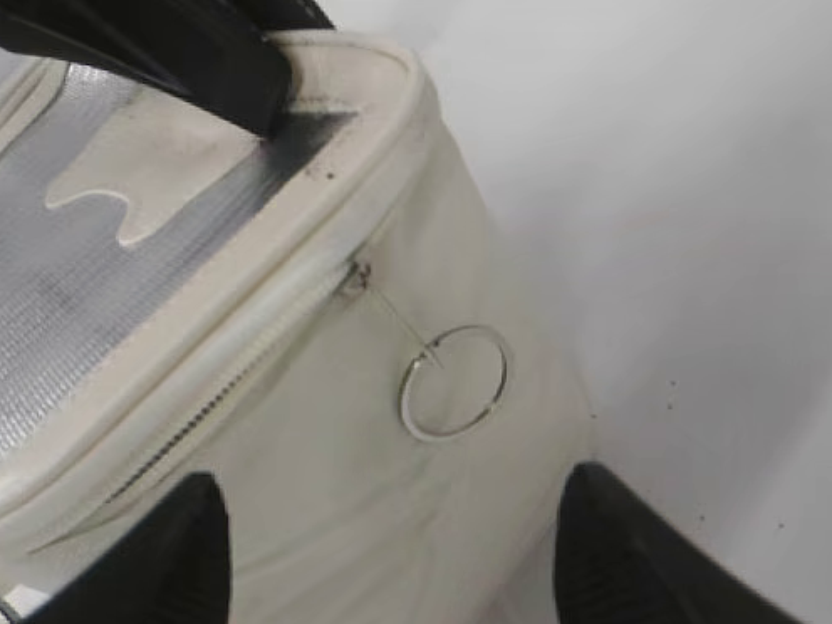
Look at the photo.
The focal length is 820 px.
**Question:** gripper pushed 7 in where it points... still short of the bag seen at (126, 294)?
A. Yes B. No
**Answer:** B

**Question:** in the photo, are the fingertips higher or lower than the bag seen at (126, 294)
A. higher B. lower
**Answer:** B

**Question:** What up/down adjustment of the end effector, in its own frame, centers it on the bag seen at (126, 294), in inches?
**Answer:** up: 0.5 in

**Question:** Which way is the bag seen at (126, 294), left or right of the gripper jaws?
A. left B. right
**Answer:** A

